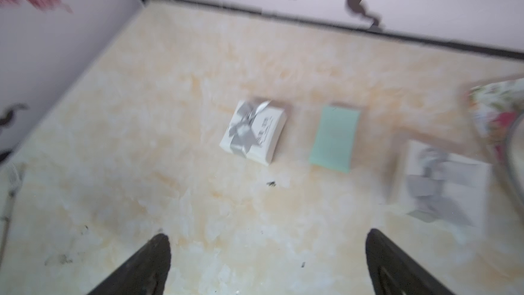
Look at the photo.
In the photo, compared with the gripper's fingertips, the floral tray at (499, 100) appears higher.
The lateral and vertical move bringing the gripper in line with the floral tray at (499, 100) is 30.3cm right and 0.1cm up.
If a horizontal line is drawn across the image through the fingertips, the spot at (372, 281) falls below it.
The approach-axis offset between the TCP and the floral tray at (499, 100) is 19.2cm.
